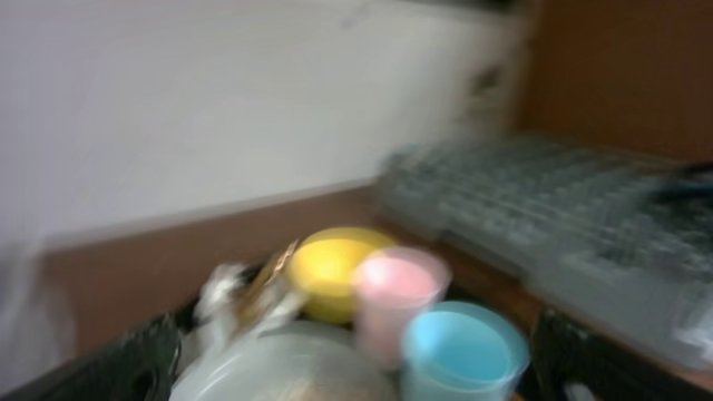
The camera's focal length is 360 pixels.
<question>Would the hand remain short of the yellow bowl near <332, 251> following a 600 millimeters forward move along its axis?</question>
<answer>no</answer>
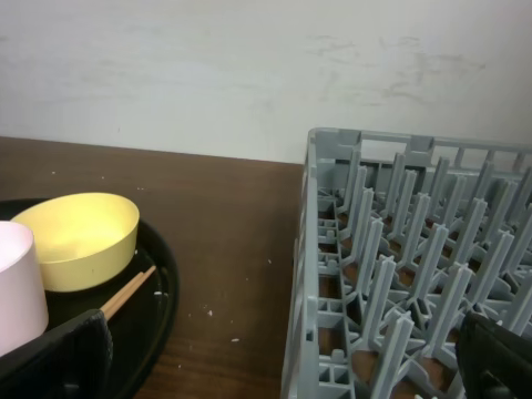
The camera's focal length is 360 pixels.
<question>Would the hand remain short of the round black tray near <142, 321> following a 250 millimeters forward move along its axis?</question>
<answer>no</answer>
